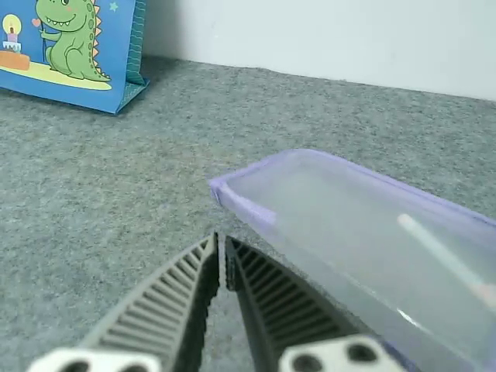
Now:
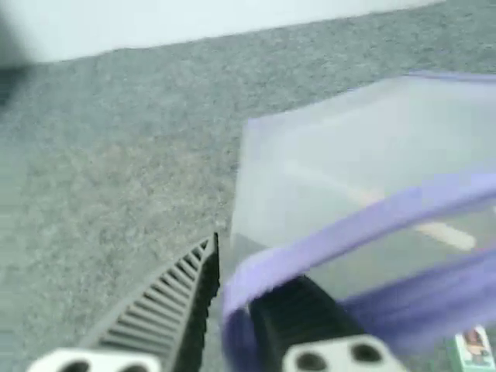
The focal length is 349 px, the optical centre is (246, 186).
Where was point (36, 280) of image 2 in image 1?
[143, 248]
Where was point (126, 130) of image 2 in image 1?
[251, 142]
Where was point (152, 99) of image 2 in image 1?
[280, 122]
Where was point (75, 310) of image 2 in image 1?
hidden
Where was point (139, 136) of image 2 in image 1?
[261, 151]
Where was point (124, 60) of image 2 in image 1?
[263, 79]
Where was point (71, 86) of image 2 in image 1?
[212, 88]
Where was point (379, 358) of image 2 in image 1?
on the gripper
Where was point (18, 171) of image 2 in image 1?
[150, 148]
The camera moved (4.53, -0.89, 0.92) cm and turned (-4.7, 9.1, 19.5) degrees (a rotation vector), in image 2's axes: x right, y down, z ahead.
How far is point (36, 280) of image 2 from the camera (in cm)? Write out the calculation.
Match in image 1: (143, 248)
Lens distortion: small
Without the rotation = (143, 248) rotated by (4.7, -9.1, -19.5) degrees = (106, 263)
Disparity in x = 106 - 36 = 70 px
Pixels from centre = 106 - 246 = -140 px
Depth = (focal length * move right - pixels from centre * move ahead) / disparity = (349 * 4.53 - (-140) * 0.92) / 70 = (1580.97 - (-128.8)) / 70 = 1709.77 / 70 = 24.4 cm
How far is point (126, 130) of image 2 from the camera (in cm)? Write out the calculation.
Match in image 1: (251, 142)
Lens distortion: small
Without the rotation = (251, 142) rotated by (4.7, -9.1, -19.5) degrees = (176, 123)
Disparity in x = 176 - 126 = 50 px
Pixels from centre = 176 - 246 = -70 px
Depth = (focal length * move right - pixels from centre * move ahead) / disparity = (349 * 4.53 - (-70) * 0.92) / 50 = (1580.97 - (-64.4)) / 50 = 1645.37 / 50 = 32.9 cm
